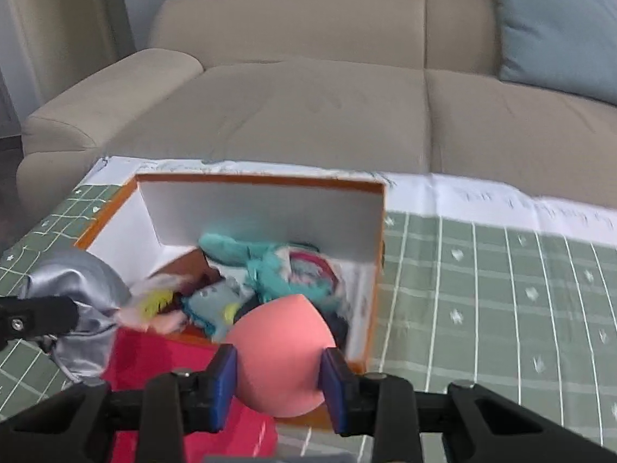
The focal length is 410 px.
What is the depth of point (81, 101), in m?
0.91
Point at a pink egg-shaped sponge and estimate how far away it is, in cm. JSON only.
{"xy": [282, 339], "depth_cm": 14.7}
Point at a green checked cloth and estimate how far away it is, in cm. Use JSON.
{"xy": [602, 339], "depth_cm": 33.1}
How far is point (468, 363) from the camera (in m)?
0.34
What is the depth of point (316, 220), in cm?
42.3
